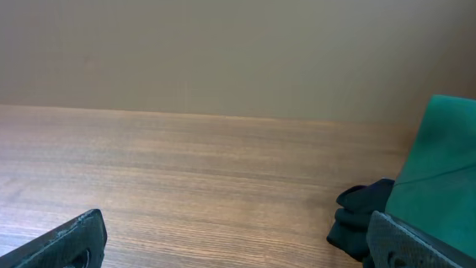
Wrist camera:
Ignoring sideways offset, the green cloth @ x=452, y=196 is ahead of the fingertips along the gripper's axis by 0.089 m.
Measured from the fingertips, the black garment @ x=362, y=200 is 0.256 m away.
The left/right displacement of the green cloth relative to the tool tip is 0.155 m right.
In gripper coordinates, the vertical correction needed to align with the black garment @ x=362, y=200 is 0.134 m down.
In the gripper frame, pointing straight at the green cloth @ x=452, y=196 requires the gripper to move down.
